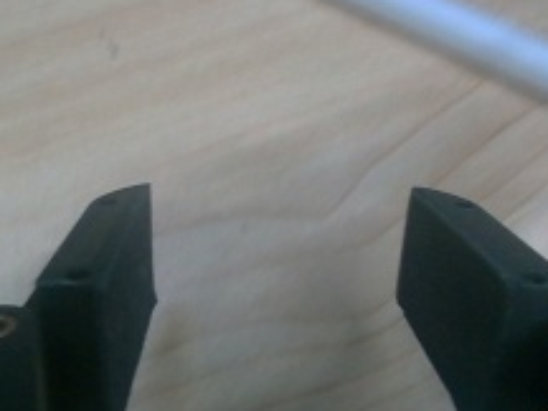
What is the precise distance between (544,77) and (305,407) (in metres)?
0.104

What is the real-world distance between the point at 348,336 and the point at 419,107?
0.065 m

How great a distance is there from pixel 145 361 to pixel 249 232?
3.7 cm

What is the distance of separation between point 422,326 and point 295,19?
0.324 ft

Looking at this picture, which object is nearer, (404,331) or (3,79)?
(404,331)

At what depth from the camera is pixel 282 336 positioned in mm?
116

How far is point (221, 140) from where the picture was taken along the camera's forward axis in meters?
0.139

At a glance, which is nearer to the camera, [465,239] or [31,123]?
[465,239]

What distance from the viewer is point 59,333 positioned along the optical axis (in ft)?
0.228

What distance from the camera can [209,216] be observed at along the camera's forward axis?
0.128 metres

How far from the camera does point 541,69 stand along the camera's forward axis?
14.9 cm

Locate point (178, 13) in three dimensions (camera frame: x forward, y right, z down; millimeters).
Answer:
(160, -28, -56)

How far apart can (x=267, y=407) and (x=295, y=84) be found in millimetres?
83

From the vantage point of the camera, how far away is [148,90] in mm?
145

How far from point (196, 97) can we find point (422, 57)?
6.3cm

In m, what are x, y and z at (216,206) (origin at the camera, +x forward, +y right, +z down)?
(0.130, -0.014, 0.000)

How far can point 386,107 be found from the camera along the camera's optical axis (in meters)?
0.147

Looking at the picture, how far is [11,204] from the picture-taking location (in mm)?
127

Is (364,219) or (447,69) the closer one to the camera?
(364,219)

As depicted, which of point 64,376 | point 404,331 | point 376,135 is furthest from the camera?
point 376,135

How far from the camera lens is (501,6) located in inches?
6.61

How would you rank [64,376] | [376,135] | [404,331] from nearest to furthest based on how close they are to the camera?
[64,376] → [404,331] → [376,135]

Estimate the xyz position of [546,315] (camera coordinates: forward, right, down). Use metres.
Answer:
(0.074, 0.035, 0.014)
